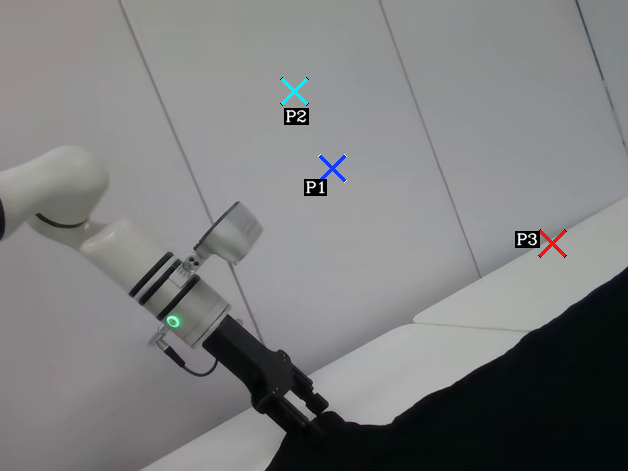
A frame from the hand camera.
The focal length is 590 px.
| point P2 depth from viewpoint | 925 millimeters. |
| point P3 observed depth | 1013 millimeters. |
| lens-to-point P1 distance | 940 millimeters. |
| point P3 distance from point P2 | 502 millimeters. |
